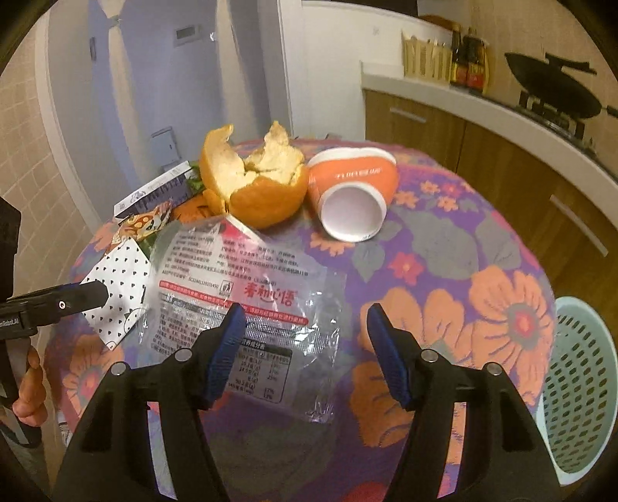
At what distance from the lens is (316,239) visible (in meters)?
0.208

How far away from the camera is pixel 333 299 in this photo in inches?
4.90

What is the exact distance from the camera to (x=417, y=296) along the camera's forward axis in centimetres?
15.5

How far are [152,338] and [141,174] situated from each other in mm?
1021

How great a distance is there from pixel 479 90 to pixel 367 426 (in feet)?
3.558

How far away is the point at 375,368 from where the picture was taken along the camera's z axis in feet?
0.405

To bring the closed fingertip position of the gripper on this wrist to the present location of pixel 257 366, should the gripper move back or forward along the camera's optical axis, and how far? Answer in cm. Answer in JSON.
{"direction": "back", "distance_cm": 2.1}

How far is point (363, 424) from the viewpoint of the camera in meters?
0.101

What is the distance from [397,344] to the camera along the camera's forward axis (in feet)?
0.274

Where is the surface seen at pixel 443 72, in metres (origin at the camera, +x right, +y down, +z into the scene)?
(0.469, -0.617, 0.547)

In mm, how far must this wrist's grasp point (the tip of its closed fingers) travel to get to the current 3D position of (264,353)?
33

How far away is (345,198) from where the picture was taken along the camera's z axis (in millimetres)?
174

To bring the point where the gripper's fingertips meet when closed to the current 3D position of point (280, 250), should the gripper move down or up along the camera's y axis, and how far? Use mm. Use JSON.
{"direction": "up", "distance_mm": 37}

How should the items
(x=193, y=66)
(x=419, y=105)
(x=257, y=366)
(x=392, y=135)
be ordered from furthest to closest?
(x=193, y=66), (x=392, y=135), (x=419, y=105), (x=257, y=366)

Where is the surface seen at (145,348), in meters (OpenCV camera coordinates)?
(-0.116, 0.069, 0.130)

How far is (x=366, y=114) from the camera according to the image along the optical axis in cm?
68.4

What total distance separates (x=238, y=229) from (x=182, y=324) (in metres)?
0.071

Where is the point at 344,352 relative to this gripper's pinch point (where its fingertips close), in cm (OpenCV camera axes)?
(2.1, 2.5, 0.5)

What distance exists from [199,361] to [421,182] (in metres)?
0.289

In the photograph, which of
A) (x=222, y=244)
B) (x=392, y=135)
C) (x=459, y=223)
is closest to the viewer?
(x=222, y=244)

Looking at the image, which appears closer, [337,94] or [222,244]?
[222,244]

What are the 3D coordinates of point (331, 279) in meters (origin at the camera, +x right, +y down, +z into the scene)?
(0.013, 0.016, 0.129)

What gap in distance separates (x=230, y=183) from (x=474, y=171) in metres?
0.464

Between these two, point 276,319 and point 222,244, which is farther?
point 222,244

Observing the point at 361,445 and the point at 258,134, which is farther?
the point at 258,134

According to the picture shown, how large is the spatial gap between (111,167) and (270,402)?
1113 mm

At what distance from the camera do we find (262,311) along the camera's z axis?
0.118 metres
